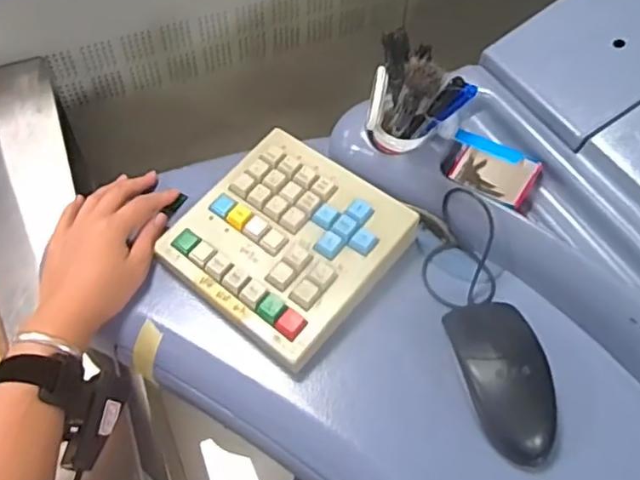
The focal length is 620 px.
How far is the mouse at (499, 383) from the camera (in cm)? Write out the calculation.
Edge pixels: (477, 303), (538, 466)
True size ≈ 12.2 cm
Apparent size = √((538 − 477)² + (466 − 303)²) = 174 px
Distance from the camera = focal length × true size ÷ apparent size = 620 × 12.2 ÷ 174 = 43.5 cm
